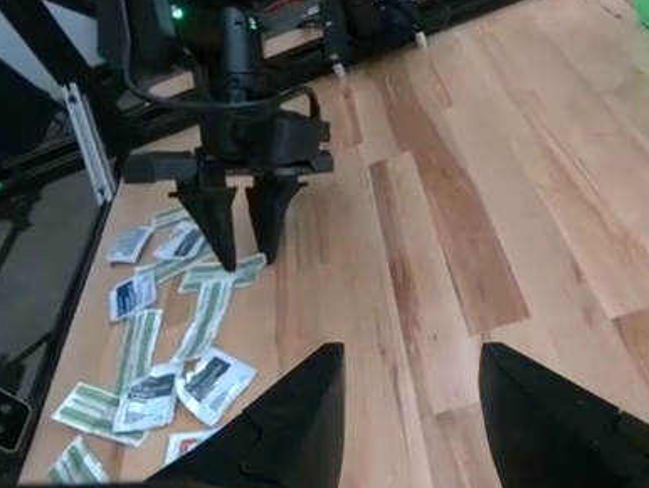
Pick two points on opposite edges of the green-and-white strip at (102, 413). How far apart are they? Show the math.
Actual size ~ 3.2 cm
Endpoints: (95, 433), (111, 394)
Size in pixels = sqrt((111 - 95)**2 + (433 - 394)**2) = 42 px
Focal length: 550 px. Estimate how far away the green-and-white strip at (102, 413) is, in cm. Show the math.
Distance from the camera = focal length * actual size / size in pixels = 550 * 3.2 / 42 = 41.9 cm
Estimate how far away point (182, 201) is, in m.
0.429
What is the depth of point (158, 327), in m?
0.475
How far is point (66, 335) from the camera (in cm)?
51.1
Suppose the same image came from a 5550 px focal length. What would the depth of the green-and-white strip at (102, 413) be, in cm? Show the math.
Distance from the camera = focal length * actual size / size in pixels = 5550 * 3.2 / 42 = 422.9 cm
